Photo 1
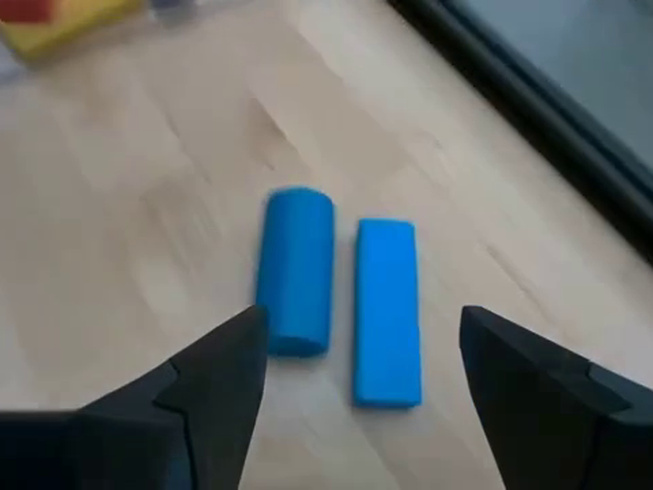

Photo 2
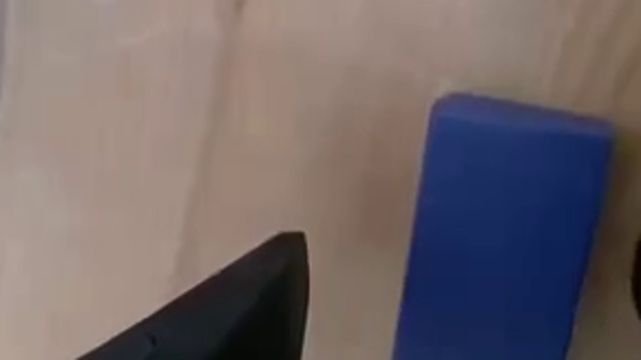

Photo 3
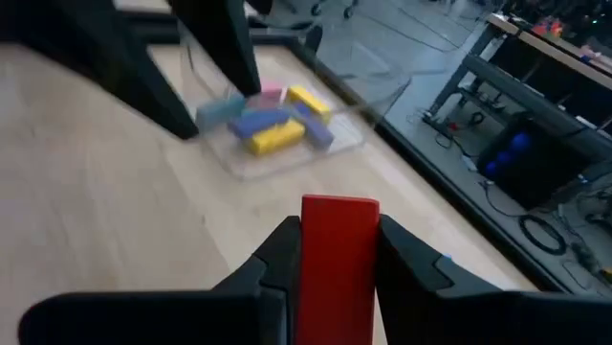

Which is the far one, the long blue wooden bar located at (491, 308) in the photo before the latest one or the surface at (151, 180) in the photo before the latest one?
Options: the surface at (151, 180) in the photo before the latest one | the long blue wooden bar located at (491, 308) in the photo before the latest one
the surface at (151, 180) in the photo before the latest one
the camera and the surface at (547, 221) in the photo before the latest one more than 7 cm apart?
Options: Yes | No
Yes
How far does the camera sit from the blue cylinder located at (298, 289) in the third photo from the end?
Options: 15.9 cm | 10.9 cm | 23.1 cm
15.9 cm
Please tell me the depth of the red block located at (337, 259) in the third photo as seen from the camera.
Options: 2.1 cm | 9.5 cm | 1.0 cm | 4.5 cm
9.5 cm
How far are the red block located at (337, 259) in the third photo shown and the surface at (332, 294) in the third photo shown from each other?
1.1 cm
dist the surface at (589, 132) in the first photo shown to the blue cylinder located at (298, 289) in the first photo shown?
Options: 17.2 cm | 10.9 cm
17.2 cm
